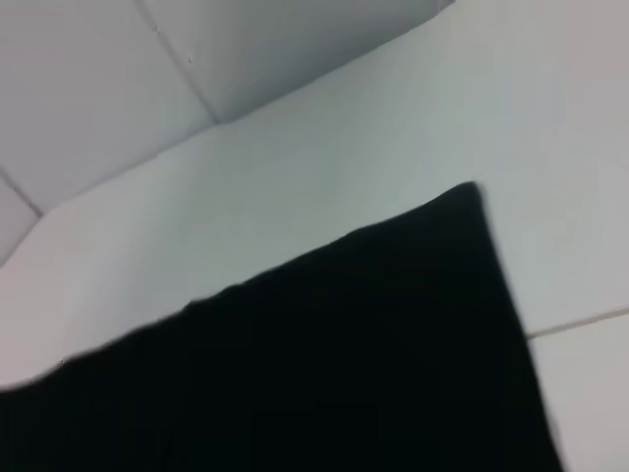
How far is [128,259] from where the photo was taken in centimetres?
71.3

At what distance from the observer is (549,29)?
0.574 meters

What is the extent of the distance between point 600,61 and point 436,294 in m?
0.262

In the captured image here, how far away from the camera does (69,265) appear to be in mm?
803

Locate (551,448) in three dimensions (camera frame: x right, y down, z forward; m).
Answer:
(0.102, 0.094, 0.266)

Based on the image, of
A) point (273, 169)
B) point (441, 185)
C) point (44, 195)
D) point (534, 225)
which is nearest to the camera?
point (534, 225)

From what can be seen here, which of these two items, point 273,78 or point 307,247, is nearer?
point 307,247

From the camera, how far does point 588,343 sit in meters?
0.301

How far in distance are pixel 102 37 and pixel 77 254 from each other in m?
0.312

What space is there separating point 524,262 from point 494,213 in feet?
0.192

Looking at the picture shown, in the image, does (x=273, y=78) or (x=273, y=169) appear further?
(x=273, y=78)

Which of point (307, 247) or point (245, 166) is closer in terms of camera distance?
point (307, 247)

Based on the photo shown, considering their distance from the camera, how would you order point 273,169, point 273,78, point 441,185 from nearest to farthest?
point 441,185
point 273,169
point 273,78

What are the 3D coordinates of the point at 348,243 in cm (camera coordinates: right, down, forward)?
(2.2, 0.5, 47.2)

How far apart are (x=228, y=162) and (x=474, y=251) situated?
46.2 cm

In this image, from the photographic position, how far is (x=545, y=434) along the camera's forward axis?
27.2cm

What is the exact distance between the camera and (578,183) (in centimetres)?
39.3

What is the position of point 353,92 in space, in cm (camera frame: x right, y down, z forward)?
(4.0, -17.5, 72.5)

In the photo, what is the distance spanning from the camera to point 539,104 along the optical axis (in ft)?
1.603

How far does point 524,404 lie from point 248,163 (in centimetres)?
51.9

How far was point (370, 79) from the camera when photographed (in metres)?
0.728

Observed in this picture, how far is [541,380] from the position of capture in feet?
0.972

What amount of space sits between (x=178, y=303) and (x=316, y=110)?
0.315 m
